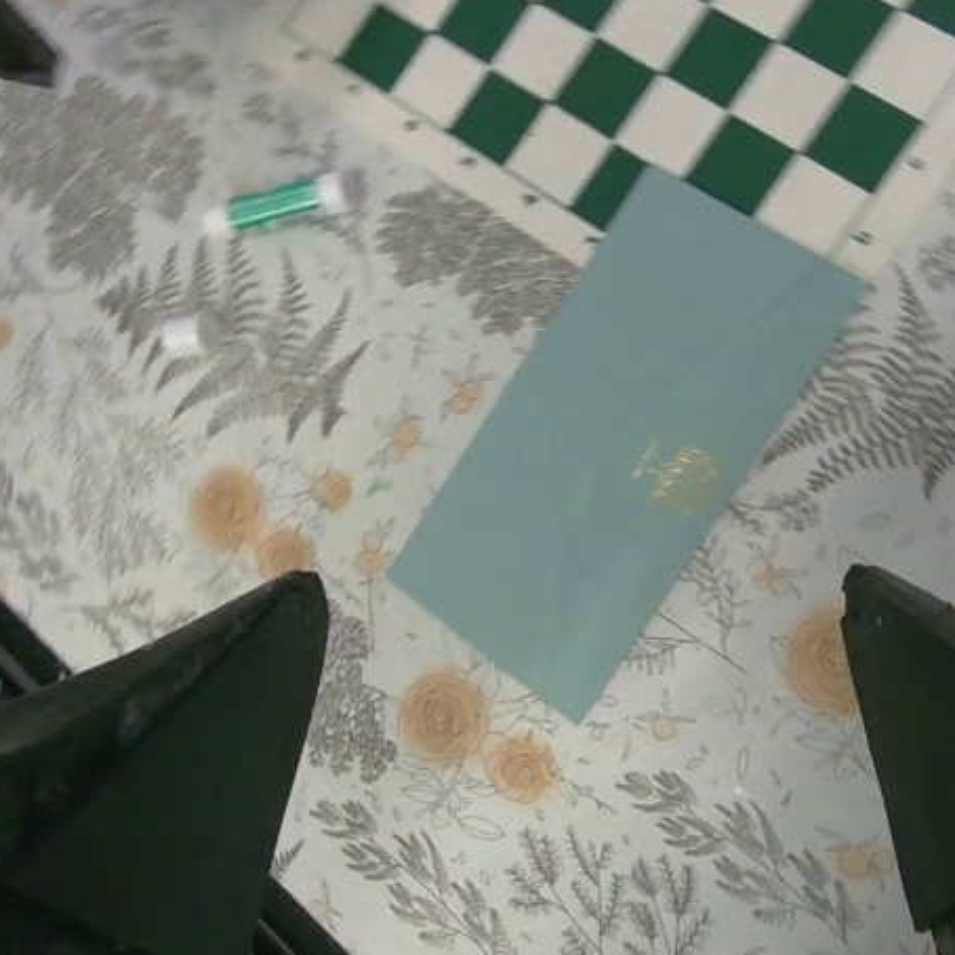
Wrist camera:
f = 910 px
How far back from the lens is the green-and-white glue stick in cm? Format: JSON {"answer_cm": 42.6}
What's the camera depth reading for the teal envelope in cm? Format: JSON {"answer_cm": 39.0}
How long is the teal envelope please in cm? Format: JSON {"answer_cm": 21.7}
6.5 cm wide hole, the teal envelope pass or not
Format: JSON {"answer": false}
